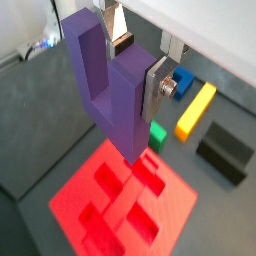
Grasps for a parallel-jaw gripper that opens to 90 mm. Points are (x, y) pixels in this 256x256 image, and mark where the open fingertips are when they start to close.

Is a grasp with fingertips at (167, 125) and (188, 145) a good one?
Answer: No

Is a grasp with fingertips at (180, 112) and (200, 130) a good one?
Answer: Yes

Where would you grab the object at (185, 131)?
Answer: [[187, 107], [203, 119]]

